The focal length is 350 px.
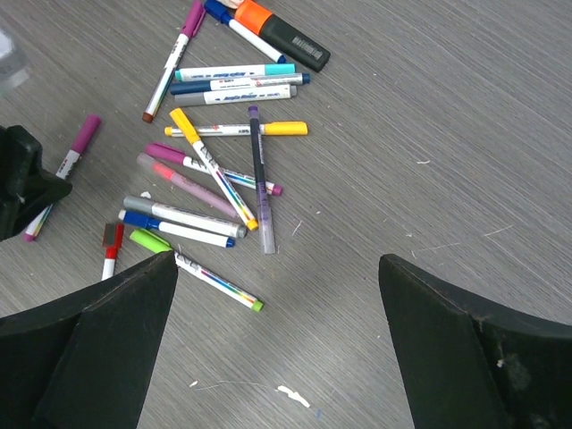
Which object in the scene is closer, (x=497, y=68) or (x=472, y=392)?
(x=472, y=392)

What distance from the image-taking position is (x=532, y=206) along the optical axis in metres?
0.322

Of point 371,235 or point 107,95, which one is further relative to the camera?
point 107,95

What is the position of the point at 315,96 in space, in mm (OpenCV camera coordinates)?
(35, -122, 353)

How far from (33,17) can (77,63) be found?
0.264 ft

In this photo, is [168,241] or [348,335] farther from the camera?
[168,241]

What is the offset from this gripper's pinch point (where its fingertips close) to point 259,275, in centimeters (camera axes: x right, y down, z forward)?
(-1.8, 3.6, 17.9)

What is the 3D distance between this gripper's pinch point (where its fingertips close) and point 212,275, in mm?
186

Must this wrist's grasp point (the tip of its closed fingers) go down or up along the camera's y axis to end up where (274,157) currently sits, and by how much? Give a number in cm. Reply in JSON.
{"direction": "up", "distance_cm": 7.8}

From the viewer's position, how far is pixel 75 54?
1.242 feet

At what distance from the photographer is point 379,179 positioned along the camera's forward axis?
0.336 metres

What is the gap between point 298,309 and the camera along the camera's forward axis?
1.055 feet

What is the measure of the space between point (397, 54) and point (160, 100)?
0.246m

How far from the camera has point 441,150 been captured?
0.336 meters

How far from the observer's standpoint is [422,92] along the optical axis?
34.6 centimetres

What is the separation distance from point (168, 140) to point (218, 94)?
6.9cm

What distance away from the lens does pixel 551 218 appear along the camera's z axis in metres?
0.319

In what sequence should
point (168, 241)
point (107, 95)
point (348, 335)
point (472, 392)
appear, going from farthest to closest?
point (107, 95) → point (168, 241) → point (348, 335) → point (472, 392)

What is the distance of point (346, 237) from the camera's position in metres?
0.329

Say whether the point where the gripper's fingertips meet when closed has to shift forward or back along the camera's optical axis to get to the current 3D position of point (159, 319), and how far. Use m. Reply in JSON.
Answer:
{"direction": "back", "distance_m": 0.019}

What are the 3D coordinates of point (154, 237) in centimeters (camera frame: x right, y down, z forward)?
(-12.1, 1.8, 33.5)

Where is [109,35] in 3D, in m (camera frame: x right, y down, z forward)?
(-0.188, -0.200, 0.379)

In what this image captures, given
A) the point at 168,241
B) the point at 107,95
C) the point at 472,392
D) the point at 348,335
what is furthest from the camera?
the point at 107,95

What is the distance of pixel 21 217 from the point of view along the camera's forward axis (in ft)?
0.944

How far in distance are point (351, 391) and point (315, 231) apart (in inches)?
5.73

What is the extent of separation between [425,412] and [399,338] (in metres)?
0.027

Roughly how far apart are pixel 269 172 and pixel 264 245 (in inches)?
2.91
